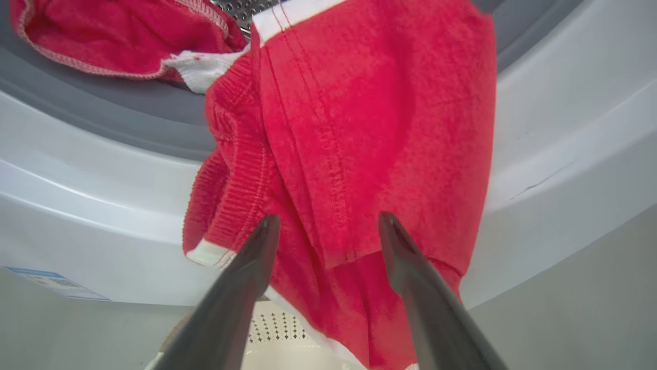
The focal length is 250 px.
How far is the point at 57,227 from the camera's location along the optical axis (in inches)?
7.69

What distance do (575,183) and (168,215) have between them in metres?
0.275

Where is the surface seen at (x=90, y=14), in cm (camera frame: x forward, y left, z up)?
(13.8, 13.9, 9.8)

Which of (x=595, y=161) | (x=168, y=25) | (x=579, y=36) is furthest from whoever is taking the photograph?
(x=168, y=25)

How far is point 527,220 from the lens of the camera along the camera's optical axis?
0.555ft

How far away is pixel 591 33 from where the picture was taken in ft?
0.292

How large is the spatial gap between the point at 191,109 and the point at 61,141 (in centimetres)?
7.8

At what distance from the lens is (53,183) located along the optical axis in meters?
0.171

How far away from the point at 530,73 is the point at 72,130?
0.788ft

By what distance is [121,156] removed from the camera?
0.156m

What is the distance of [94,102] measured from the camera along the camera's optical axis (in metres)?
0.141

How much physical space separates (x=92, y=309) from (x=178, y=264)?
23.5cm

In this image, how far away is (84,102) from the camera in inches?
5.42

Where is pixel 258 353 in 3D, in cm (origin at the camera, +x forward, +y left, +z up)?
(32.8, 9.0, -23.0)

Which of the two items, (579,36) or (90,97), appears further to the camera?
(90,97)

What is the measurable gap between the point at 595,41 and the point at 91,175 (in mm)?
283

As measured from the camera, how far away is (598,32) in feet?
0.289

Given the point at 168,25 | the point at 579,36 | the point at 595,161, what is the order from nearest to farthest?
the point at 579,36 < the point at 595,161 < the point at 168,25

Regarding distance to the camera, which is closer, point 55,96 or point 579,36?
point 579,36

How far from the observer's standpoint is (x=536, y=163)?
0.130 meters

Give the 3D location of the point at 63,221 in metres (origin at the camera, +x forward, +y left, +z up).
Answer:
(0.186, 0.204, -0.032)

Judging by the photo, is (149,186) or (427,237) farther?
(149,186)

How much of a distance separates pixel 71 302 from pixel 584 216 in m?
0.588
